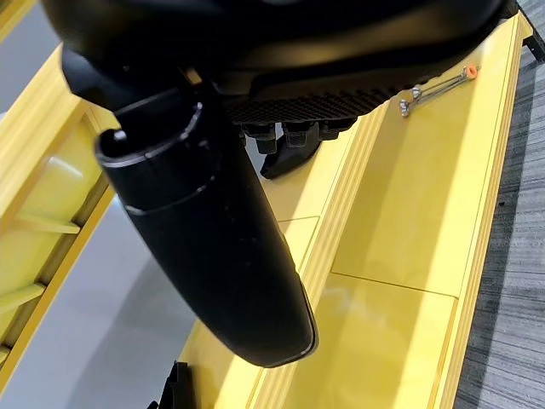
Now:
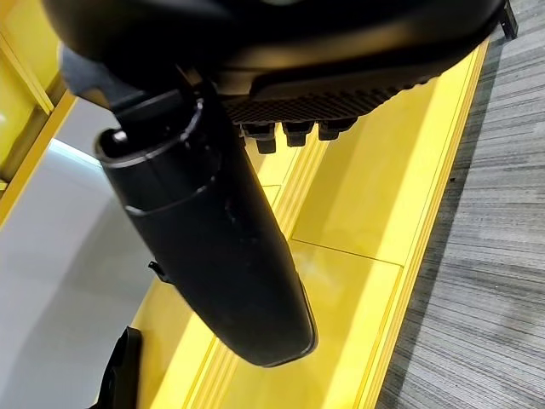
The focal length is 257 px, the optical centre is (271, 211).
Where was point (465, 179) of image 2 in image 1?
[516, 202]
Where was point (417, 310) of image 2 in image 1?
[480, 348]
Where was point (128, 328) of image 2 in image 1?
[176, 362]
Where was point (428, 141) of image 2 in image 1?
[469, 166]
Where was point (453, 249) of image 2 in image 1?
[513, 278]
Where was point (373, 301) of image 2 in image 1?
[428, 336]
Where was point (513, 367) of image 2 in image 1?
out of view
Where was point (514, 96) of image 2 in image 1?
out of view
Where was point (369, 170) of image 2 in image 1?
[408, 199]
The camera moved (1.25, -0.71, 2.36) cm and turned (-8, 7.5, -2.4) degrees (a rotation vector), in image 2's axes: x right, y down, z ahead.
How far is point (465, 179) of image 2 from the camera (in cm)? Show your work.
In image 1: (516, 202)
Lens distortion: small
Corrected for the turn = (516, 202) rotated by (8, -7.5, 2.4) degrees = (462, 177)
Shift in x = 462 − 465 = -3 px, too small to triangulate
Estimated depth ≈ 76.3 cm
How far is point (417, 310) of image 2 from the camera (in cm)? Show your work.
In image 1: (480, 348)
Lens distortion: small
Corrected for the turn = (480, 348) rotated by (8, -7.5, 2.4) degrees = (415, 302)
Shift in y = 302 − 310 = -8 px, too small to triangulate
Estimated depth ≈ 70.3 cm
